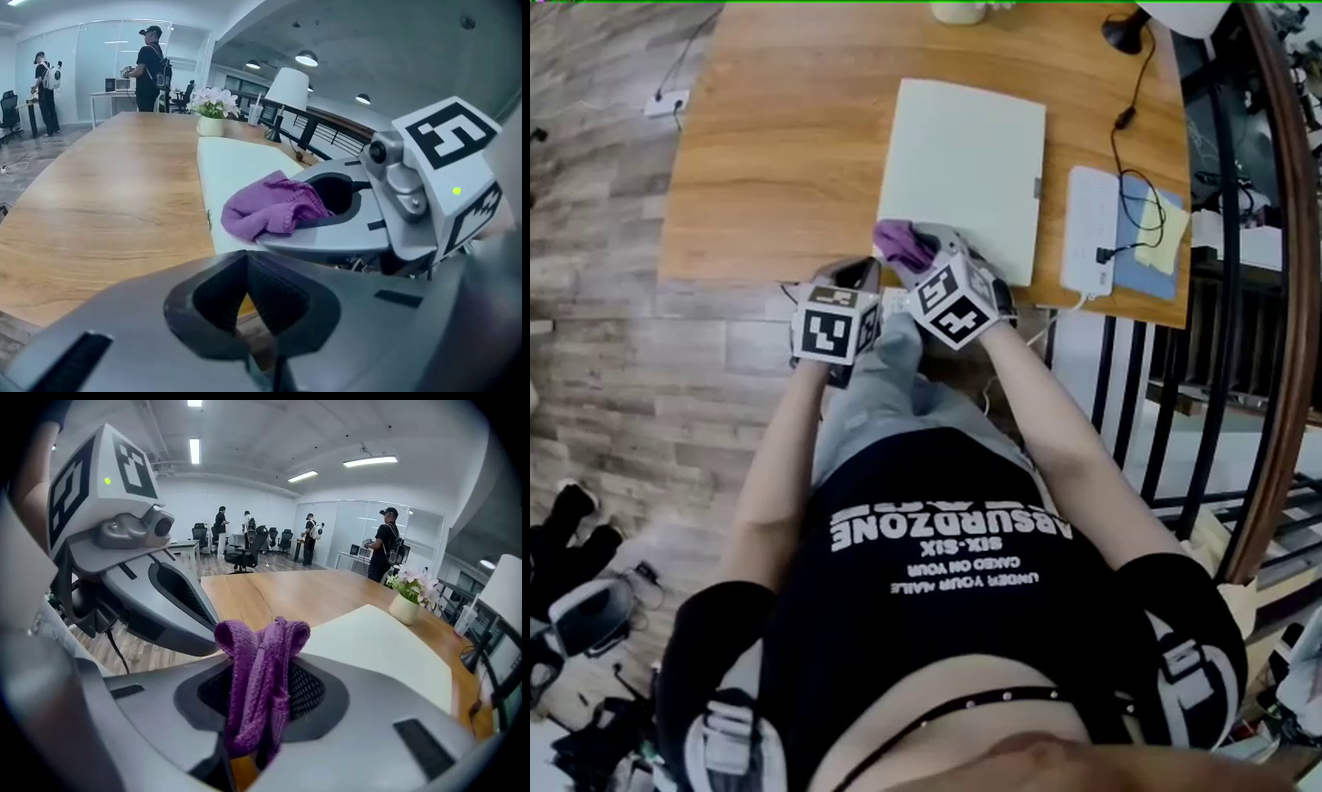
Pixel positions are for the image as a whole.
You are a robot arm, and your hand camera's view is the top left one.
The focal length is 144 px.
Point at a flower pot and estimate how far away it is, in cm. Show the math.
Position in the image: (213, 124)
Edges: (196, 125), (223, 125)
Size in the image = 223 - 196 = 27 px
Physical size: about 10.9 cm
Distance = focal length * physical size / size in the image = 144 * 10.9 / 27 = 58.1 cm
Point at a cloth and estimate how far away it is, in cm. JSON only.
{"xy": [272, 206], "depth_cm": 10.4}
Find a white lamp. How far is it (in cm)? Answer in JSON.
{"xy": [288, 90], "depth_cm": 59.4}
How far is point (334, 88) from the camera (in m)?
4.249
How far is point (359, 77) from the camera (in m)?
3.323
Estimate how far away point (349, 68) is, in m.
3.216
